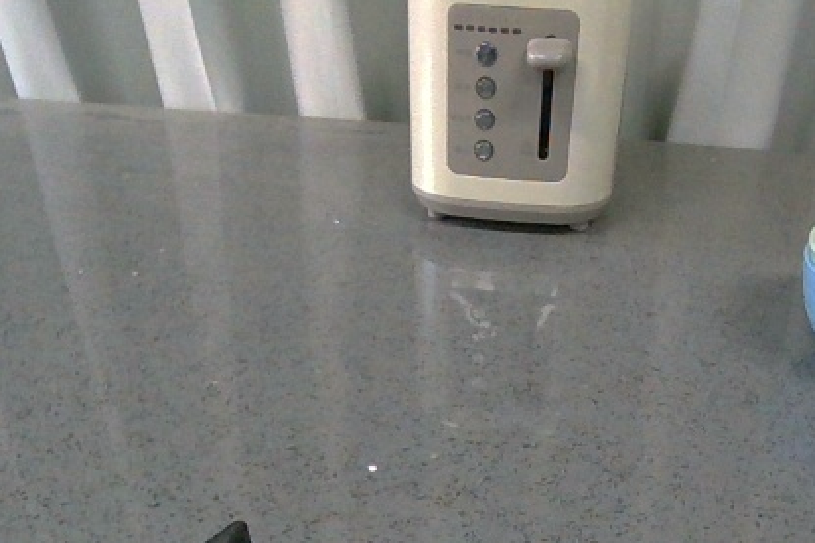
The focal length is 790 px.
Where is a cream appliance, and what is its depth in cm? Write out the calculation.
Position in the image: (518, 14)
Edge pixels: (410, 70), (623, 84)
Apparent size = sqrt((623 - 410)**2 + (84 - 70)**2) = 213 px
Real size ~ 14.2 cm
Distance = focal length * real size / apparent size = 790 * 14.2 / 213 = 52.7 cm
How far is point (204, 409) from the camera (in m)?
0.378
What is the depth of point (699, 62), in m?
0.750
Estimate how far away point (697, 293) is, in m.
0.504
